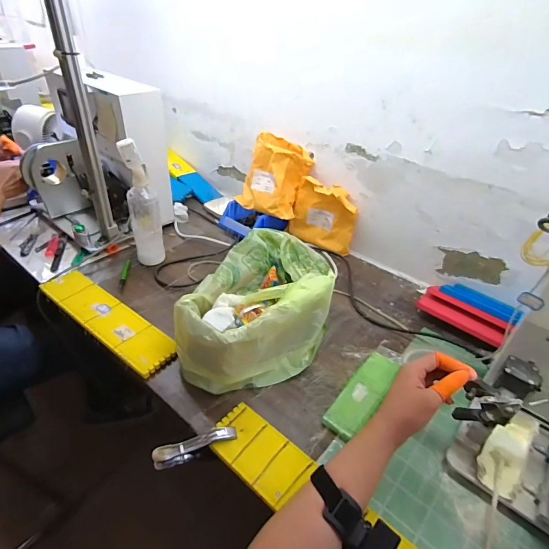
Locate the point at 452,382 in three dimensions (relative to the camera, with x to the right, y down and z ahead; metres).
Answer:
(0.230, 0.140, 0.471)

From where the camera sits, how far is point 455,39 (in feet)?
2.048

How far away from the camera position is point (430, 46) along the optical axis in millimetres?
653

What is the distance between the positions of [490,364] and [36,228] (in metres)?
1.083

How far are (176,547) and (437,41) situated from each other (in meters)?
1.340

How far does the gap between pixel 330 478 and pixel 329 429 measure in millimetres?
122

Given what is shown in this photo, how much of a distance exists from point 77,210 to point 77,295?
35.3 cm

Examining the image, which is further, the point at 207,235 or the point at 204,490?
the point at 204,490

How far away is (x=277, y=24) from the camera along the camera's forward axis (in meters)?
0.832

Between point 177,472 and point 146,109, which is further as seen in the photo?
point 177,472

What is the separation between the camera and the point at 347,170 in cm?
86.5

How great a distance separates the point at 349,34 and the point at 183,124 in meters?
0.634

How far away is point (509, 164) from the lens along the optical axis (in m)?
0.652

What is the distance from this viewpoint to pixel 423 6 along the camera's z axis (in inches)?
24.90

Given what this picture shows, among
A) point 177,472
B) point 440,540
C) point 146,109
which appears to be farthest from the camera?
point 177,472

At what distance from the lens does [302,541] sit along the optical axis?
0.377 metres

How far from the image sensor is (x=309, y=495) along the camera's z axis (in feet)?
1.353

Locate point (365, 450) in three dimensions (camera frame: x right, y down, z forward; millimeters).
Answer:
(113, 218, 450)

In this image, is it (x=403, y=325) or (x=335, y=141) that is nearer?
(x=403, y=325)

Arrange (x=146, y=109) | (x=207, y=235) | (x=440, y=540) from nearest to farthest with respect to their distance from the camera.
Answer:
(x=440, y=540)
(x=146, y=109)
(x=207, y=235)

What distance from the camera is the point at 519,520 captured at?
1.506ft

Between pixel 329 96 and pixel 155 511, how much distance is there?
3.869ft

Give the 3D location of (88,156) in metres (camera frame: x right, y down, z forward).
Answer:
(-0.395, -0.251, 0.772)
